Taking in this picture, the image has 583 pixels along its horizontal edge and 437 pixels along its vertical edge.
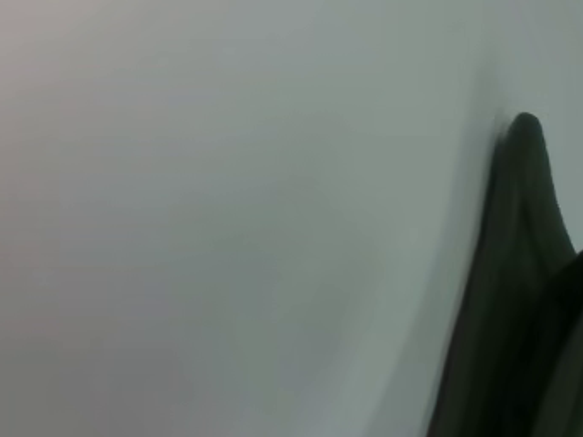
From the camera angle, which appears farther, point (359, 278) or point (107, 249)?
point (359, 278)

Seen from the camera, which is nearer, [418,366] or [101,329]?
[101,329]

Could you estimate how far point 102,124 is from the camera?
148 millimetres

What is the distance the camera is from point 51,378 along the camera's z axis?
13.4 centimetres

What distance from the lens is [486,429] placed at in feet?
0.778

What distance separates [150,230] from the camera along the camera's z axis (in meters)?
0.154

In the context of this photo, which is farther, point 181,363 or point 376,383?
point 376,383

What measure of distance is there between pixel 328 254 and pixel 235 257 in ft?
0.100

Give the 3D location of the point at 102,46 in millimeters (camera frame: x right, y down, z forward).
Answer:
(-26, -24, 150)

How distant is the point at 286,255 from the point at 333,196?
0.022 metres

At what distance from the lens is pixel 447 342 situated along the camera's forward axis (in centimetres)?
23.9

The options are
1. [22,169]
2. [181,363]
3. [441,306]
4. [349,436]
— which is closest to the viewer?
[22,169]

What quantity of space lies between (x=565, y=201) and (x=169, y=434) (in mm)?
207

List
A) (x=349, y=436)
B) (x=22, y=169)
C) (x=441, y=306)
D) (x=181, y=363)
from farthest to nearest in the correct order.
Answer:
(x=441, y=306) > (x=349, y=436) > (x=181, y=363) > (x=22, y=169)

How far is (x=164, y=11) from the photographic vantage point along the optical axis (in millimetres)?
163

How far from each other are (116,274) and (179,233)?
0.016 m

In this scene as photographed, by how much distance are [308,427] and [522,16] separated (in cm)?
17.4

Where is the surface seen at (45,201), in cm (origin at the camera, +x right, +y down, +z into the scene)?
(-3.1, -0.2, 13.7)

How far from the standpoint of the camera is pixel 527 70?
31.0 cm

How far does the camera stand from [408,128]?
23.4cm

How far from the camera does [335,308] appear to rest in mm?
197

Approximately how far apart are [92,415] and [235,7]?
0.076m

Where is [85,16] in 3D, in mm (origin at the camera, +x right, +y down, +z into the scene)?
(-28, -28, 147)
